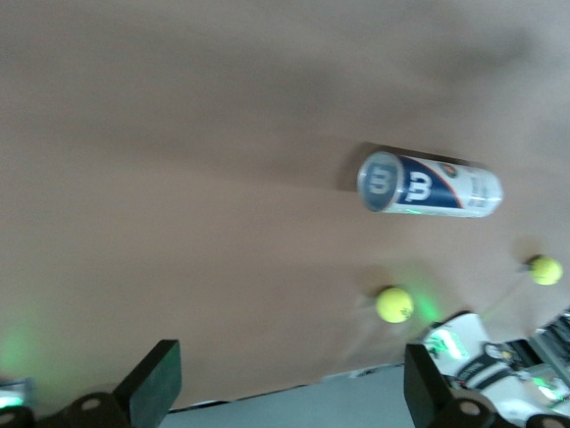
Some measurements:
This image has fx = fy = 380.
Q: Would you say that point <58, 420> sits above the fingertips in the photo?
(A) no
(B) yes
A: (A)
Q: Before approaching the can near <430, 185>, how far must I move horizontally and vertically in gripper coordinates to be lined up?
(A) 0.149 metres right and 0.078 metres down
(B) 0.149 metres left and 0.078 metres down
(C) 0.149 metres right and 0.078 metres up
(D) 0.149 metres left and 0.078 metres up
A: (C)
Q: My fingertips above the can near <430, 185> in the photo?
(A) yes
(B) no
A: (B)
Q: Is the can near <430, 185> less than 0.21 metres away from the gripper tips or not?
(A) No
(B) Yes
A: (A)
